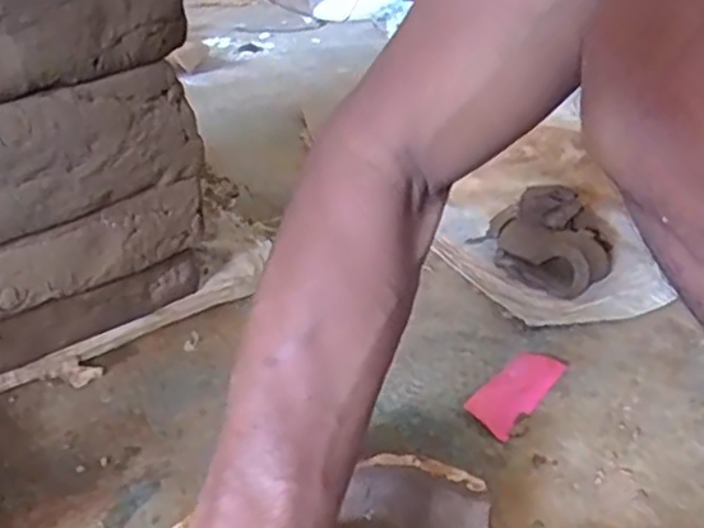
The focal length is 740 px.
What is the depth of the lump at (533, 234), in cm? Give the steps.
Edge pixels: (523, 192), (607, 276)
Real span ≈ 12.8 cm
Span in the image = sqrt((607 - 523)^2 + (276 - 192)^2) = 119 px
Depth = focal length * real span / span in the image = 740 * 12.8 / 119 = 79.6 cm
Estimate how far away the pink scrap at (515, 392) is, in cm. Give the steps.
Edge pixels: (559, 359), (491, 434)
Real span ≈ 8.7 cm
Span in the image = sqrt((559 - 491)^2 + (434 - 359)^2) = 101 px
Depth = focal length * real span / span in the image = 740 * 8.7 / 101 = 63.7 cm
